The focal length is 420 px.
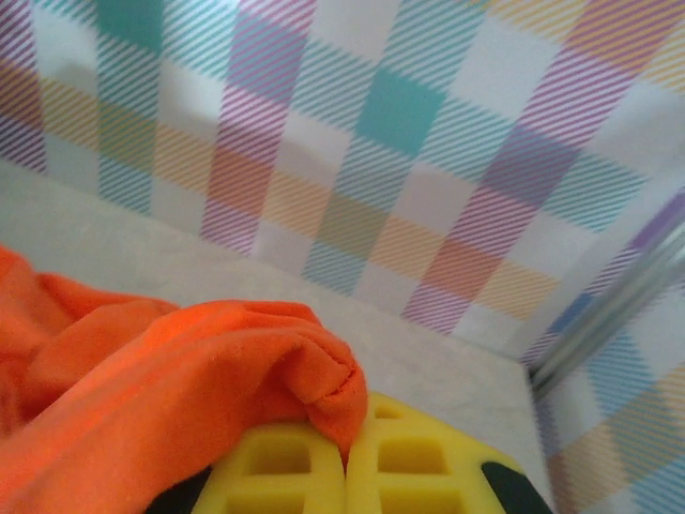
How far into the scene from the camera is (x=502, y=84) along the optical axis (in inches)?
18.58

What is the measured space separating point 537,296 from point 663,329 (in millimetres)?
153

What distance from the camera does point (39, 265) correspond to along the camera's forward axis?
0.537 m

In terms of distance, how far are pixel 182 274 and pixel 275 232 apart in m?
0.149

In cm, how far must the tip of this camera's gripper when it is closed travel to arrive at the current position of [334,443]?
2.5

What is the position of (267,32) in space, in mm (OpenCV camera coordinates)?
(-83, -264, 489)

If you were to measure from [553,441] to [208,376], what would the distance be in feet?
2.275

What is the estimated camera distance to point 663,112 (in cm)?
45.7

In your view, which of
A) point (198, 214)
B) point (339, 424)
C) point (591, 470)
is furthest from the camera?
point (198, 214)

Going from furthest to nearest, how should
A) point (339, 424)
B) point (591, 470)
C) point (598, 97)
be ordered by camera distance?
point (591, 470)
point (598, 97)
point (339, 424)

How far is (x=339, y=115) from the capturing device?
1.732ft

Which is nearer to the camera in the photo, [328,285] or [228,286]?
[228,286]

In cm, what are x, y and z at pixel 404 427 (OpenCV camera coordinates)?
(1.2, 3.0, 7.3)

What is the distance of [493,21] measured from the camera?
44.0cm

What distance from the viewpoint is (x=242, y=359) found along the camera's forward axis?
71mm

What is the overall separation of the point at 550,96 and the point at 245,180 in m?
0.403

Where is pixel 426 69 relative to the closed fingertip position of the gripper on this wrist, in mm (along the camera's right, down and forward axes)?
(100, -252, 386)

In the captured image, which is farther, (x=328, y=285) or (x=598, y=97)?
(x=328, y=285)

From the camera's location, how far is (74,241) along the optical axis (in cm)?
58.7

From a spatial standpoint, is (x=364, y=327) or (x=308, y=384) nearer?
(x=308, y=384)

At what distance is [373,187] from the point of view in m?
0.574

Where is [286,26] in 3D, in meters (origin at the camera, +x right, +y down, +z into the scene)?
(-0.059, -0.268, 0.482)

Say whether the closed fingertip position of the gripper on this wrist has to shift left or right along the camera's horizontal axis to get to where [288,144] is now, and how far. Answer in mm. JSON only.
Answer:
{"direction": "left", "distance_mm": 67}

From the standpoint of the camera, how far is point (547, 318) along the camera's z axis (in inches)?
25.26

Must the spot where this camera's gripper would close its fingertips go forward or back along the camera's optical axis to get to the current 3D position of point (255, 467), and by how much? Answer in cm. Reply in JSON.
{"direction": "back", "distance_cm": 2.5}

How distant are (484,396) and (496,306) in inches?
5.33

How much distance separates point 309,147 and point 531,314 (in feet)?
1.364
